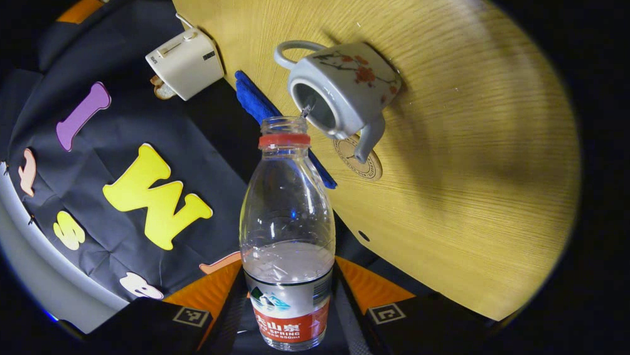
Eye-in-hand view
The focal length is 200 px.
The table located at x=456, y=137 is farther from the camera than the surface at x=269, y=255 by 5.9 centimeters.
The camera's distance to the surface at x=196, y=166 comes out to 53.3 centimeters.
In camera coordinates, the surface at x=398, y=59 has a depth of 13.3 centimeters.
Relative to the camera, the surface at x=222, y=113 sits at a depth of 52.9 centimeters.
Along the camera's viewing axis, the surface at x=356, y=273 is 10.5 centimeters out.
